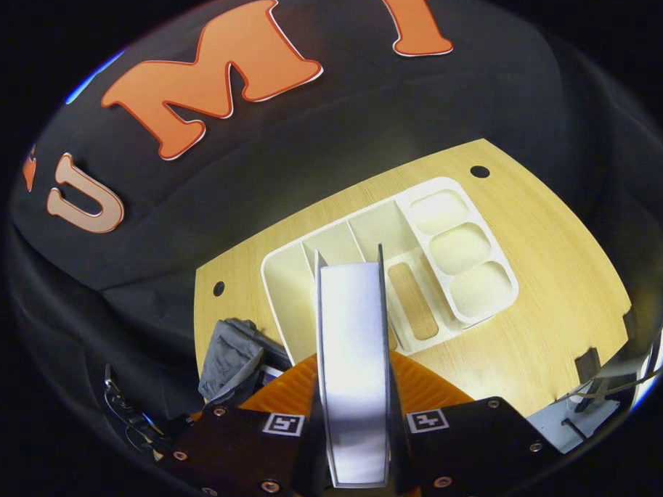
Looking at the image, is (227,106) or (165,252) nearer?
(227,106)

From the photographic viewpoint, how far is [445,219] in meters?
0.310

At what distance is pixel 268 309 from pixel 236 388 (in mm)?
240

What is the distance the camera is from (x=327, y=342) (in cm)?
10.8

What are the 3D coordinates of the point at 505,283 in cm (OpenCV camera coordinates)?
(22.8, 4.9, 24.1)

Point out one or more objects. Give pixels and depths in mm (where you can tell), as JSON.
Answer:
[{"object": "book", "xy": [352, 355], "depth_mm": 103}, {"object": "shelf", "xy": [388, 275]}]

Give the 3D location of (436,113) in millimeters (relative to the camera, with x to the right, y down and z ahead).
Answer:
(239, -366, 421)

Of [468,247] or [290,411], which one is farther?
[468,247]

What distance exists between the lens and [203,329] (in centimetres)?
61.7

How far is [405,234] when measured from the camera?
399 mm

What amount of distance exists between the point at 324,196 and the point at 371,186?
132 mm

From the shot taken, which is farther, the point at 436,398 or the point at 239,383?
the point at 239,383

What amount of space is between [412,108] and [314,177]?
0.992ft

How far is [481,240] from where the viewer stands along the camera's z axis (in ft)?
0.910

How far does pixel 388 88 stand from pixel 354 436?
0.551 meters

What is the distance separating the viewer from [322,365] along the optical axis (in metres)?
0.103

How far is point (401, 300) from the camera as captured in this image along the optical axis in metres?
0.426

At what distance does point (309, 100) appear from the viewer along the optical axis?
353mm
